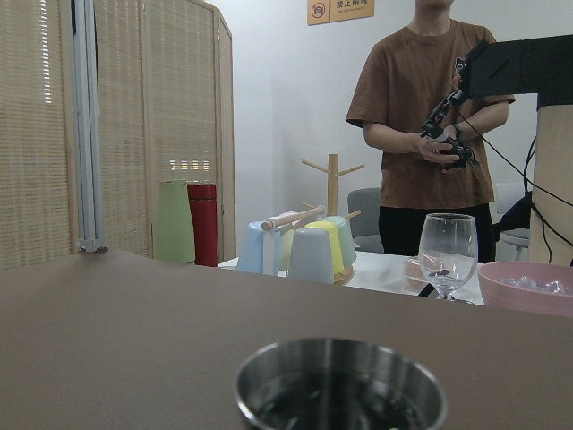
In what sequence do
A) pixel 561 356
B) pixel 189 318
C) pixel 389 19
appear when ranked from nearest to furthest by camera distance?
pixel 561 356
pixel 189 318
pixel 389 19

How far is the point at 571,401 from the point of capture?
0.288 m

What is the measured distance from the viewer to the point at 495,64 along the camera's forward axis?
38.46 inches

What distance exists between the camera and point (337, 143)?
2530mm

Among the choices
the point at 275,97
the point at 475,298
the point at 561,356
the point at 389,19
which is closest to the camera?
the point at 561,356

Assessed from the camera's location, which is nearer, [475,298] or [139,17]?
[475,298]

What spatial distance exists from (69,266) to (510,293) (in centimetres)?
65.9

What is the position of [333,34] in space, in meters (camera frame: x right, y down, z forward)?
(0.272, -1.074, 2.443)

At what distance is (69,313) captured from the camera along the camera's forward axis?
0.456 meters

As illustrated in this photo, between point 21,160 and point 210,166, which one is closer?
point 21,160

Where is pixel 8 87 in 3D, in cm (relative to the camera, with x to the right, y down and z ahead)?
(-69.7, -32.6, 103.6)

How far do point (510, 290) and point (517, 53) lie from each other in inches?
25.45

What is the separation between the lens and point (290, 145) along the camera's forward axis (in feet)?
8.668

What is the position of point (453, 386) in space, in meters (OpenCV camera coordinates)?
(0.124, 0.126, 0.310)

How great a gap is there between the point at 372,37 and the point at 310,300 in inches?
87.46

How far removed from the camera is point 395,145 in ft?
4.671

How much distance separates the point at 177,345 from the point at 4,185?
0.928m

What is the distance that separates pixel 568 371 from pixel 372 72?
1.338 metres

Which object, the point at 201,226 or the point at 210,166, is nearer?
the point at 201,226

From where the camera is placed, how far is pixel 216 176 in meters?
1.935

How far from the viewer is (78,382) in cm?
31.5

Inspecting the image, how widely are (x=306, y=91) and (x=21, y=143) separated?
1.781 m

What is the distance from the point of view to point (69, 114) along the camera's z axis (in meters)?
1.189
